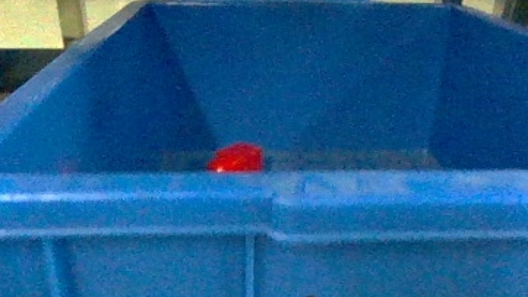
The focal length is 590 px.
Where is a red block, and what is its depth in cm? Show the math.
Position in the image: (234, 157)
Edge pixels: (214, 157), (264, 157)
Apparent span = 264 - 214 = 50 px
True span ≈ 5.2 cm
Distance = focal length × true span / apparent span = 590 × 5.2 / 50 = 61.4 cm
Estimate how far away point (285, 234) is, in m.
0.185
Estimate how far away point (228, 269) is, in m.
0.202
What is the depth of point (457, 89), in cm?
61.4
